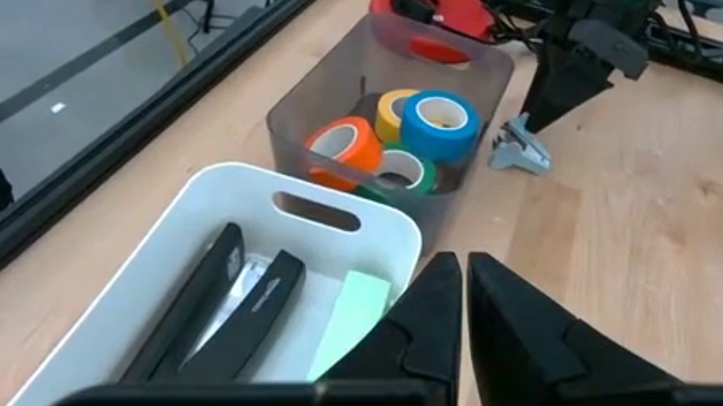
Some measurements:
How far from the camera would you say the spot at pixel <76, 215> is (cm)? -> 38.4 cm
How far from the camera would you say the spot at pixel <388, 220> is (cm)? -> 30.7 cm
How far from the camera would you say the spot at pixel <481, 359> is (cm)? -> 9.1 cm
How far from the camera would you say the spot at pixel <565, 0> is (cm)? -> 40.0 cm
